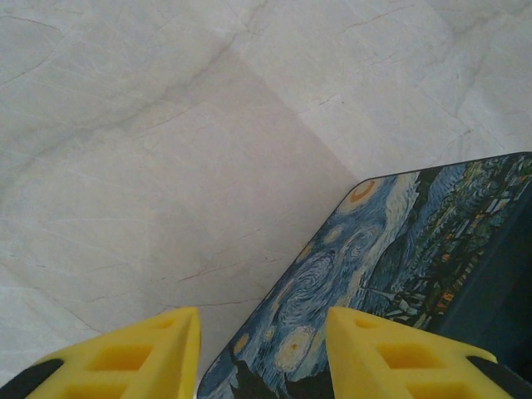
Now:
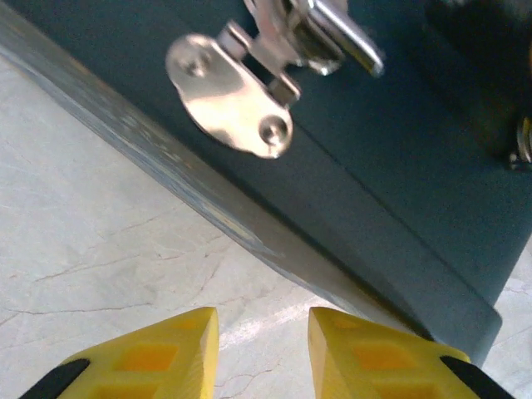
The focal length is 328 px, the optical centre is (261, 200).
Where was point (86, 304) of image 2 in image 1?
[214, 299]
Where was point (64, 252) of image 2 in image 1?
[197, 258]
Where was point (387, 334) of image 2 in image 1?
on the gripper
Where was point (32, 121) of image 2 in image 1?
[171, 160]
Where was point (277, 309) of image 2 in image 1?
hidden
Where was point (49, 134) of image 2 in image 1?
[183, 168]
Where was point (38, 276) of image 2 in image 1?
[179, 277]
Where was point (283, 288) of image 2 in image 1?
hidden
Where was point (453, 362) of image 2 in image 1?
on the gripper
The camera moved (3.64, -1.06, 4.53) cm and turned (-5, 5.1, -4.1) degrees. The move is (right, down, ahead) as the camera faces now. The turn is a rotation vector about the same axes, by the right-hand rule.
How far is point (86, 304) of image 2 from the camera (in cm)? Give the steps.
In image 1: (214, 299)
Lens distortion: small
Corrected for the turn = (214, 299) rotated by (5, -5.1, 4.1) degrees = (179, 265)
Parallax in x = 179 − 86 = 93 px
Pixels from centre = 179 − 261 = -82 px
Depth = (focal length × move right − pixels from centre × move ahead) ÷ parallax = (328 × 3.64 − (-82) × 4.53) ÷ 93 = (1193.92 − (-371.46)) ÷ 93 = 1565.38 ÷ 93 = 16.8 cm
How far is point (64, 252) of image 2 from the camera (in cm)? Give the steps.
In image 1: (197, 258)
Lens distortion: small
Corrected for the turn = (197, 258) rotated by (5, -5.1, 4.1) degrees = (164, 224)
Parallax in x = 164 − 64 = 100 px
Pixels from centre = 164 − 261 = -97 px
Depth = (focal length × move right − pixels from centre × move ahead) ÷ parallax = (328 × 3.64 − (-97) × 4.53) ÷ 100 = (1193.92 − (-439.41)) ÷ 100 = 1633.33 ÷ 100 = 16.3 cm
